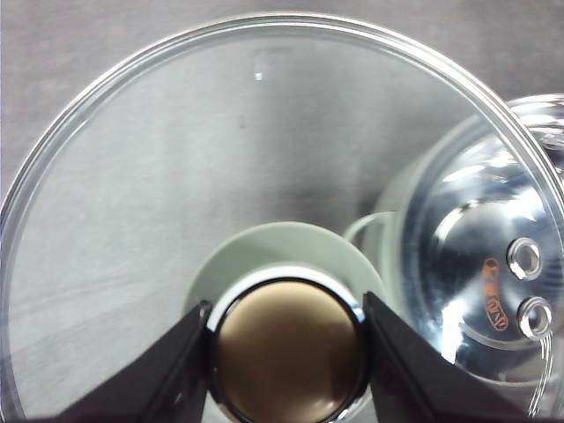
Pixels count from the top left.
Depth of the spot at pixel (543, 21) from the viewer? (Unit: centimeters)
45.4 centimeters

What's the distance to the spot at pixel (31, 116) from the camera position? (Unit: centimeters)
44.5 centimeters

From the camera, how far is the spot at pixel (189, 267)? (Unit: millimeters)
409 millimeters

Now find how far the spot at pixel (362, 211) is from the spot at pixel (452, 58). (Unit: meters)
0.201 meters

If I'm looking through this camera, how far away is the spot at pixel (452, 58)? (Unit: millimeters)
446 millimeters

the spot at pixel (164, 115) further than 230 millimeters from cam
Yes

